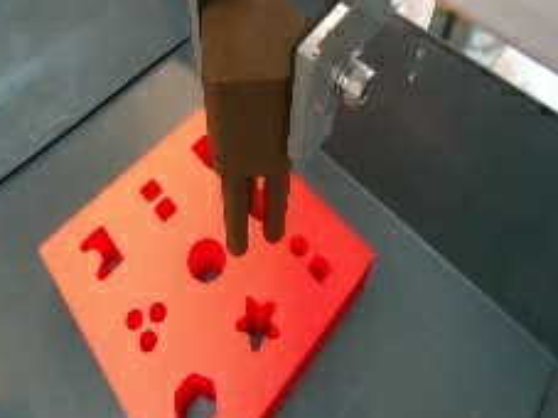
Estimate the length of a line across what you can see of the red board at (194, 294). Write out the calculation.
True span ≈ 23.4 cm
Edges: (97, 197), (288, 388)
Span in the image = √((288 − 97)² + (388 − 197)²) = 270 px
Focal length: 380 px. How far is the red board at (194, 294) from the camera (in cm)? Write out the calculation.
Distance = focal length × true span / span in the image = 380 × 23.4 / 270 = 32.9 cm
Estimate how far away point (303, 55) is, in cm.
11.1
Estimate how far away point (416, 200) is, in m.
0.413
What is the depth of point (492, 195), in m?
0.350
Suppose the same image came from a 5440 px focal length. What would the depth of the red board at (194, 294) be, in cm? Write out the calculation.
Distance = focal length × true span / span in the image = 5440 × 23.4 / 270 = 471.5 cm
